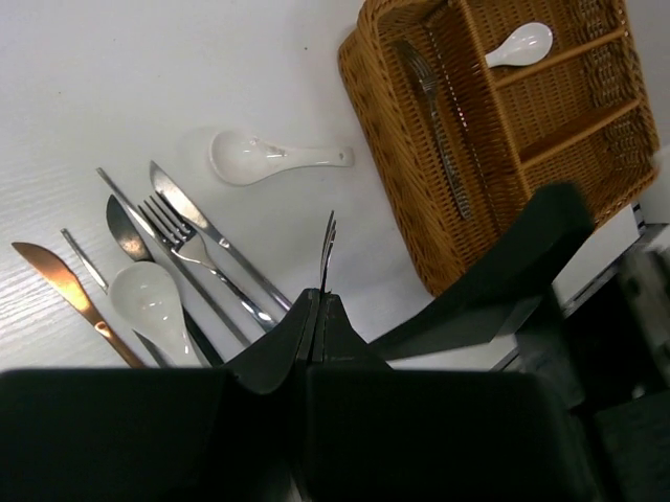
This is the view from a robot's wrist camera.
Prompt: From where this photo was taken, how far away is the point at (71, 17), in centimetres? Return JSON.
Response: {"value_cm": 27.5}

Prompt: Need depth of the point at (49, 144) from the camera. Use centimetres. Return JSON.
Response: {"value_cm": 26.8}

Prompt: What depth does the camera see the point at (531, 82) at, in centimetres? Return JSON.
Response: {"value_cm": 49.0}

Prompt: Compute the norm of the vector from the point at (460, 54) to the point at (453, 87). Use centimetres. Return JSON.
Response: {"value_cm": 3.2}

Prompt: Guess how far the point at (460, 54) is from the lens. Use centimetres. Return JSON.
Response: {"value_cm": 39.4}

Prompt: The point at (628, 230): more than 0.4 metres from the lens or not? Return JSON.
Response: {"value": true}

